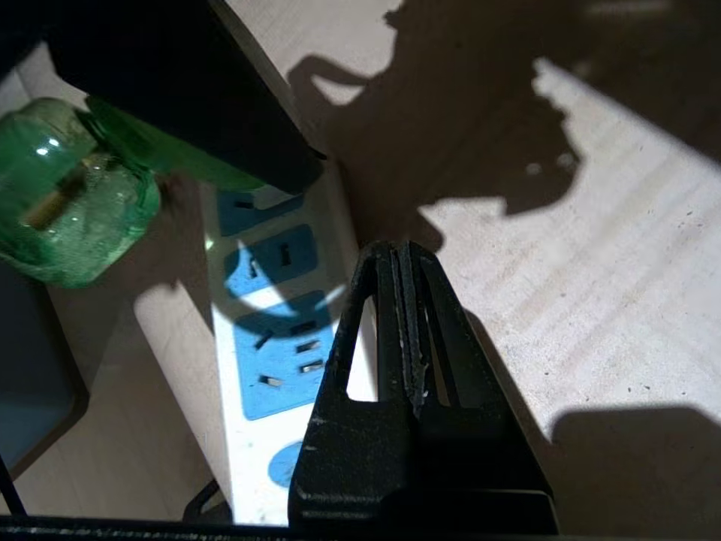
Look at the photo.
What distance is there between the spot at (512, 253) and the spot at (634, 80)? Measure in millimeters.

approx 73 millimeters

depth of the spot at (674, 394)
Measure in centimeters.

It's about 14.2 centimeters away.

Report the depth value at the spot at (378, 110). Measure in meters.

The camera is 0.211 meters from the spot at (378, 110).

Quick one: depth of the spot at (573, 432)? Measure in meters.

0.151 meters from the camera.

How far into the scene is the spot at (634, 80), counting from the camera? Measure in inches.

I'd say 6.6 inches.

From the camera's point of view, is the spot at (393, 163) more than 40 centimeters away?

no

